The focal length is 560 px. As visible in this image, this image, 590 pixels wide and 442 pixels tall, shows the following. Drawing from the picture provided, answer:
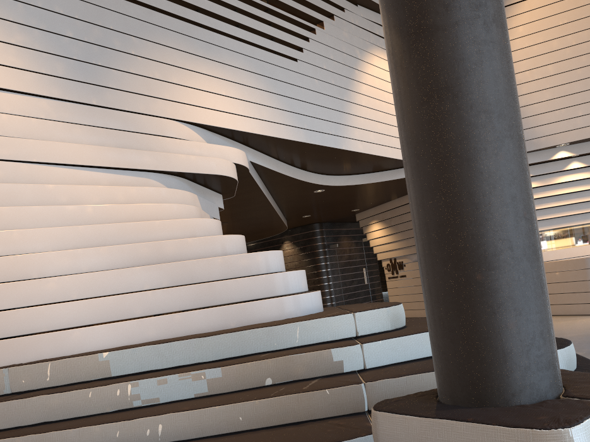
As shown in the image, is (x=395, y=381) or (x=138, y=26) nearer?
(x=395, y=381)

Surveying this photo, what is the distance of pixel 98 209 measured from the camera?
4.29m

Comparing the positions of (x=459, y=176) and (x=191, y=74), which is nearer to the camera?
(x=459, y=176)

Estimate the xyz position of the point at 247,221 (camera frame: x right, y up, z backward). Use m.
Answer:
(-0.93, -0.02, -11.05)

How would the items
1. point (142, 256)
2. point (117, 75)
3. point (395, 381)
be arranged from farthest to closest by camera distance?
point (117, 75) > point (142, 256) > point (395, 381)

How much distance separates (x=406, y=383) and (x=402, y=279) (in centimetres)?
1018

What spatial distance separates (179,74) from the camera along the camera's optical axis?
5.61 m

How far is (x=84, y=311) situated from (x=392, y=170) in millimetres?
6995

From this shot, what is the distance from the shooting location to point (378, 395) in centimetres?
303

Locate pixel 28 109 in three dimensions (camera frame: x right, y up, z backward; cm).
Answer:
(-202, 84, -434)

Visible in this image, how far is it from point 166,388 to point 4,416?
3.10ft

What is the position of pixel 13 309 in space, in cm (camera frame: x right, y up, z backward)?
(-199, -62, -390)

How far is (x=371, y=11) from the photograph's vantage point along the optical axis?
9.06 metres

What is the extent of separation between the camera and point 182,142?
547 centimetres

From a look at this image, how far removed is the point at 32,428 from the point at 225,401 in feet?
3.71

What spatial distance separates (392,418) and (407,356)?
1.84 metres

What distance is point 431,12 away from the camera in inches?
66.7

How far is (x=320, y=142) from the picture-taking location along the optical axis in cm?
733

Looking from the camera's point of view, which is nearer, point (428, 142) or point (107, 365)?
point (428, 142)

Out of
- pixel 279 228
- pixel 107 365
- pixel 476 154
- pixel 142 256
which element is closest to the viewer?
pixel 476 154

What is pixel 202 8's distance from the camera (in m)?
6.08

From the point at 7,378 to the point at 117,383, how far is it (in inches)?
28.1

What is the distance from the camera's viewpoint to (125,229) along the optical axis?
13.7ft
